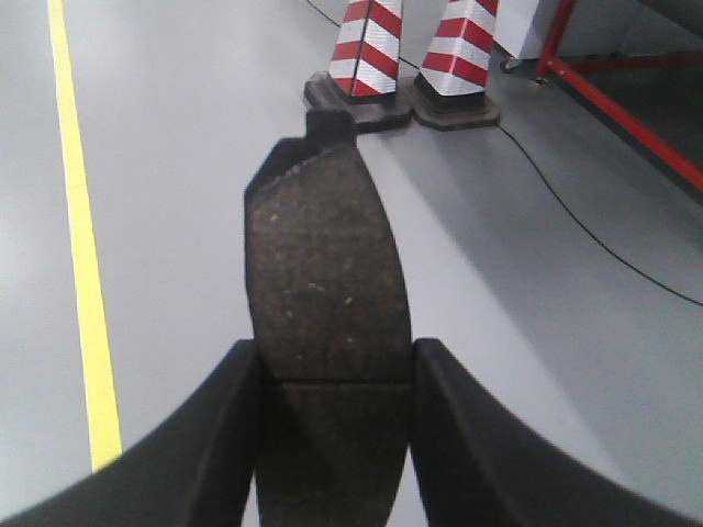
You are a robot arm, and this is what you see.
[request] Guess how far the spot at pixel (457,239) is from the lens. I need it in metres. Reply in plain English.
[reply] Seen from the camera, the spot at pixel (457,239) lies at a depth of 1.621 m.
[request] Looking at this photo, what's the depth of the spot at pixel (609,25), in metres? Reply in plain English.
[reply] In camera coordinates, the spot at pixel (609,25) has a depth of 2.449 m.
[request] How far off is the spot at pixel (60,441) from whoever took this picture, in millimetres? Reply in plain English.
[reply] Along the camera's viewing axis, the spot at pixel (60,441) is 1049 mm out.
